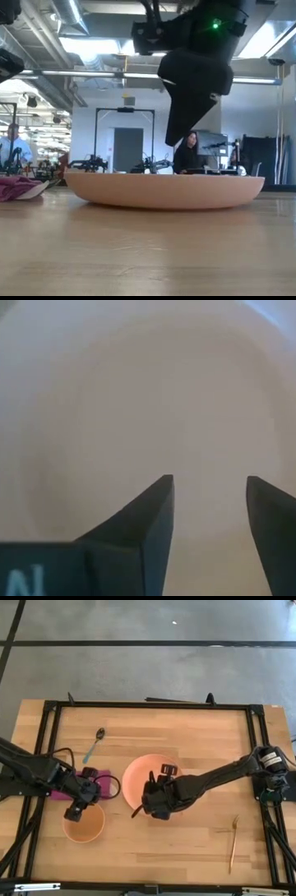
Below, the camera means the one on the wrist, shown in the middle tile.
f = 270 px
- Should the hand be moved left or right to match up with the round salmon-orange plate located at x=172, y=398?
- I'm going with left.
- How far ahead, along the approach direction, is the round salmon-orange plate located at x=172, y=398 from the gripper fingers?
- Approximately 0.095 m.
